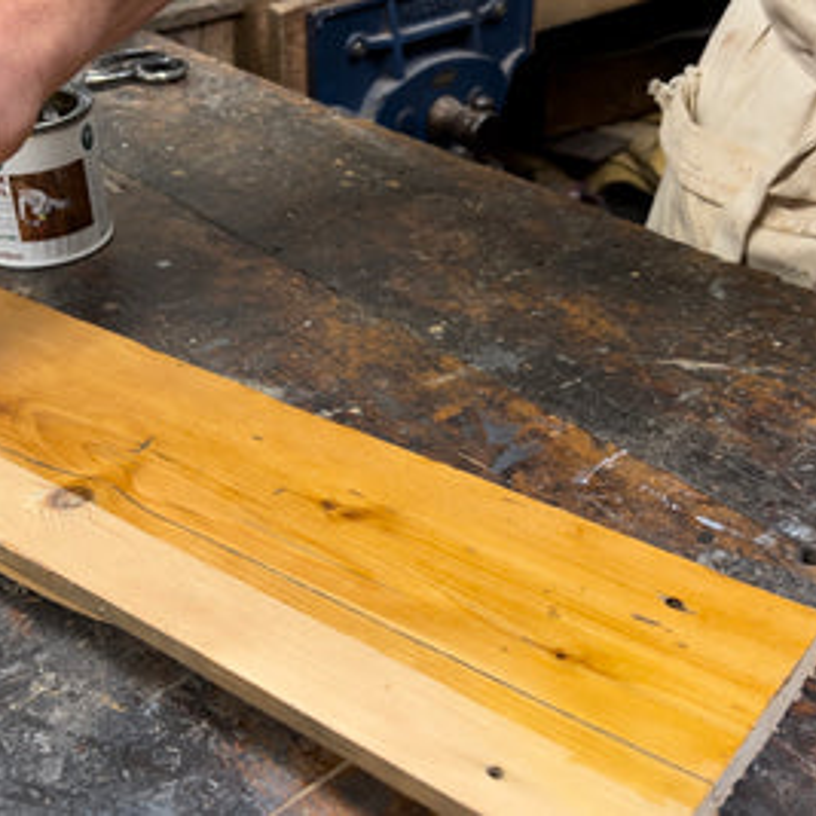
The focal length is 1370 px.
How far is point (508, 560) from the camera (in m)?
0.529
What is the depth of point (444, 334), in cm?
70.5
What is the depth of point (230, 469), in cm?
58.1
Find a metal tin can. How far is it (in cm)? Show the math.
Pixel: (44, 194)
Opposite edges: (7, 264), (90, 99)
Size in the image = sqrt((90 - 7)^2 + (264 - 99)^2) = 185 px
True size ≈ 10.2 cm
Distance from the camera = focal length * true size / size in the image = 1370 * 10.2 / 185 = 75.5 cm
